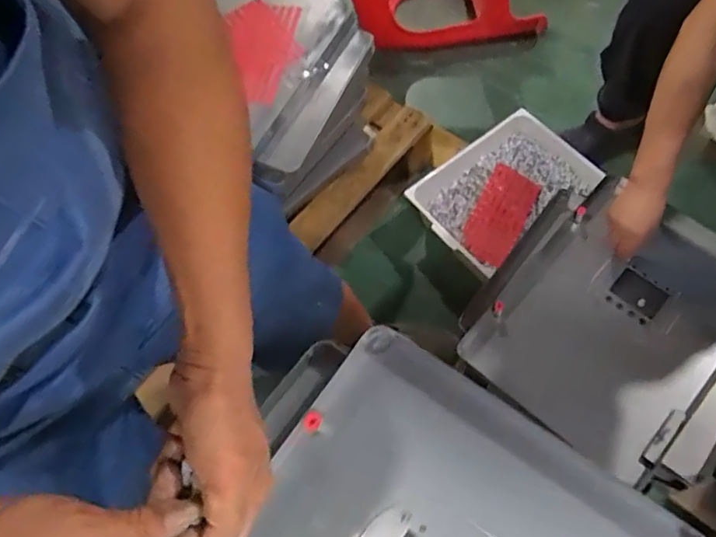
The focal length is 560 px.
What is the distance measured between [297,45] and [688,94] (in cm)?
71.6

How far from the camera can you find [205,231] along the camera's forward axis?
0.33 meters

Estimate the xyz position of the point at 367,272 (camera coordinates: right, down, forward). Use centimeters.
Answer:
(2.7, 1.0, 129.8)

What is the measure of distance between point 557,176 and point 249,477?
1.10 m

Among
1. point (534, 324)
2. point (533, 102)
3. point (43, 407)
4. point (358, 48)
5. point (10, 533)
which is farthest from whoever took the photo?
point (533, 102)

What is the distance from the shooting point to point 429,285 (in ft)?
4.30

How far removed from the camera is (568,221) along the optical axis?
1.00m

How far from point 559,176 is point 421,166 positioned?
0.32 m

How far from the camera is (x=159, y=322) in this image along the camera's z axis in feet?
1.56

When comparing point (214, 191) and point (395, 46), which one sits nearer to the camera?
point (214, 191)

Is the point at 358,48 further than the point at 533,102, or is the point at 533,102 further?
the point at 533,102

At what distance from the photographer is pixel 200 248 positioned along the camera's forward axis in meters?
0.33

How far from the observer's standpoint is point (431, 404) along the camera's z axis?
1.716 feet

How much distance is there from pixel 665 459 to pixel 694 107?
1.722ft

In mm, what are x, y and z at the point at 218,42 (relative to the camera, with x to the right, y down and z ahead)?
(-72, -119, 318)

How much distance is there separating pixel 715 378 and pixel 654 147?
378 millimetres

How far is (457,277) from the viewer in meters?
1.26

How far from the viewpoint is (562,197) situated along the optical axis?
3.467 feet

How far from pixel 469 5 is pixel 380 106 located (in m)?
0.62

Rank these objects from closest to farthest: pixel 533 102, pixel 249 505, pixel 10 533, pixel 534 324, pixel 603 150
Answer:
pixel 10 533, pixel 249 505, pixel 534 324, pixel 603 150, pixel 533 102

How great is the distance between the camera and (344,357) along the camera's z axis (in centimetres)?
56.0

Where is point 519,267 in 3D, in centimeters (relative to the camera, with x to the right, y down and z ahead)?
(29.2, -0.1, 98.1)

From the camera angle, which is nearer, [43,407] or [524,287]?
[43,407]
